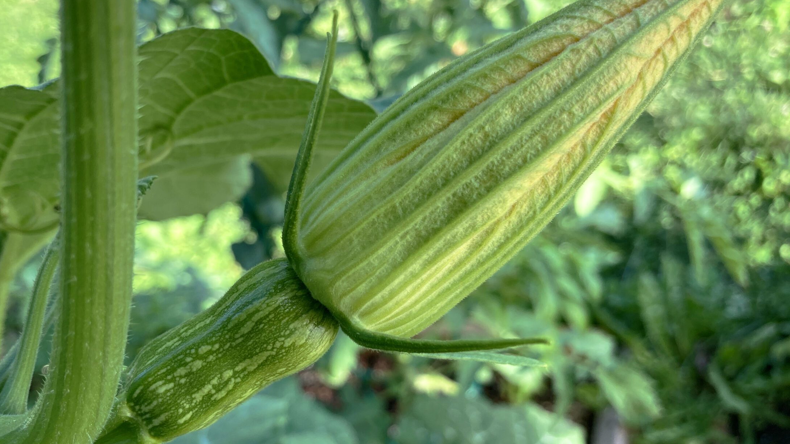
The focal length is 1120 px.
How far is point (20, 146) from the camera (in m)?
0.260
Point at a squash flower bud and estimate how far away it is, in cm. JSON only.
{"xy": [496, 145], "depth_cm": 19.5}
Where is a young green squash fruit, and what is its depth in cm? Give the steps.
Position in the image: (229, 351)
Opposite edges: (134, 414), (311, 297)
Size in the image = √((311 - 134)² + (414 - 297)²) = 212 px
Physical size ≈ 3.9 cm
Depth = focal length · physical size / size in the image = 1120 · 3.9 / 212 = 20.6 cm
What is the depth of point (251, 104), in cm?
26.2
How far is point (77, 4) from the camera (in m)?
0.159
